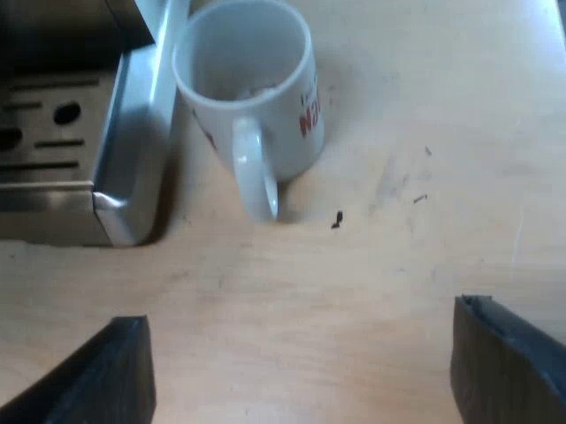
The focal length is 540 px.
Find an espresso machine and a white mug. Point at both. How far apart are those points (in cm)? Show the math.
Espresso machine: pixel (87, 81), depth ≈ 36.3 cm
White mug: pixel (244, 68), depth ≈ 36.3 cm
Difference across the image ≈ 10.5 cm
Depth difference = 36.3 - 36.3 = 0.0 cm
Distance = sqrt(difference across the image^2 + depth difference^2) = sqrt(10.5^2 + 0.0^2) = 10.5 cm
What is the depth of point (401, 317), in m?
0.33
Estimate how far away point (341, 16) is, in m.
0.43
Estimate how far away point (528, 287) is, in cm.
32.2
